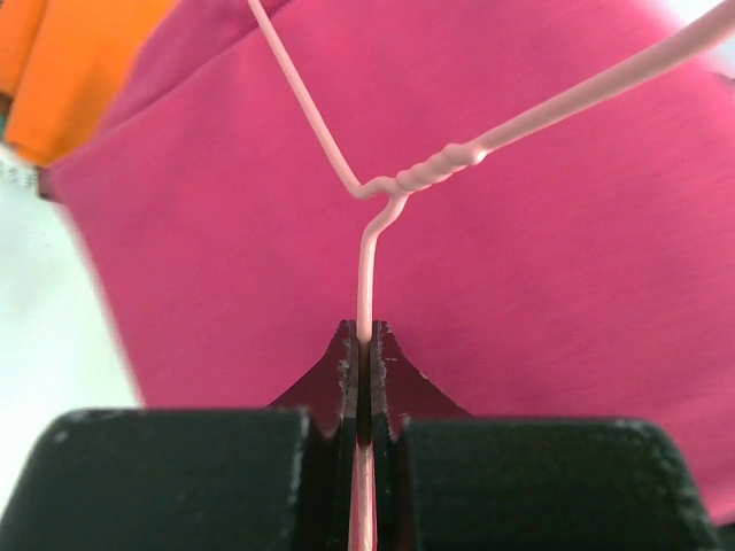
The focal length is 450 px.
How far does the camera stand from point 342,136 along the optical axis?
6.51 inches

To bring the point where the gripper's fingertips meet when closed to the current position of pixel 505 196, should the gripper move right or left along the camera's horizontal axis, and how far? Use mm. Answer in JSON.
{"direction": "right", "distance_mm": 46}

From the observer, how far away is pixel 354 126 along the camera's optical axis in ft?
0.54

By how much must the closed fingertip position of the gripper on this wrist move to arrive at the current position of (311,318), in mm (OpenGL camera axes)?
(-20, 2, -14)

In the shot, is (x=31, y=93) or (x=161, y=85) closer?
(x=161, y=85)

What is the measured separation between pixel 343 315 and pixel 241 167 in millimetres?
73

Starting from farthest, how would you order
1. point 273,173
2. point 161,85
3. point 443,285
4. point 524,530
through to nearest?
1. point 161,85
2. point 273,173
3. point 443,285
4. point 524,530

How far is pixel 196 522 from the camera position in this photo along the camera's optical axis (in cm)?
2.8

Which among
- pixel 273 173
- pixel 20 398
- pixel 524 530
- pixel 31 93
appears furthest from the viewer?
pixel 20 398

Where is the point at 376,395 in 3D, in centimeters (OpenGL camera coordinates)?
(0.1, -2.3, -8.6)

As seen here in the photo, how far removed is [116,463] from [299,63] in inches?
6.73

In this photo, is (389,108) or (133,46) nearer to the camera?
(389,108)

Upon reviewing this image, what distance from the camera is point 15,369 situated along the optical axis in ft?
1.18

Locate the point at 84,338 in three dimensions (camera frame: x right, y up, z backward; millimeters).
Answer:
(-265, -58, -402)

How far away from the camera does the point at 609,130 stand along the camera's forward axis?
0.451ft

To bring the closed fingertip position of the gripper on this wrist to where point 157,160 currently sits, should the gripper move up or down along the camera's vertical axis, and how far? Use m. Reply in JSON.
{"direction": "up", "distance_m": 0.069}

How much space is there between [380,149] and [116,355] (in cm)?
37.6

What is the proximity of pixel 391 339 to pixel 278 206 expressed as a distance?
77mm

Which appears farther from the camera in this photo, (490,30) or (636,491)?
(490,30)

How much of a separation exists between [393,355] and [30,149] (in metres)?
0.33

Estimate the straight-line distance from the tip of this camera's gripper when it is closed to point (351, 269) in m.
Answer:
0.02

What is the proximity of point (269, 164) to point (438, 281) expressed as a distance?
0.266ft

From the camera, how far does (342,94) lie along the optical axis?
6.57 inches

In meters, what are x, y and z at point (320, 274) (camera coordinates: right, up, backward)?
(-0.018, 0.000, -0.163)

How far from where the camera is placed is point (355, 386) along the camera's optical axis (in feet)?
0.30

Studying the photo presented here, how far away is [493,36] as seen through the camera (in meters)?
0.15

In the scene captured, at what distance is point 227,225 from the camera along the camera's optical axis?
0.18 m
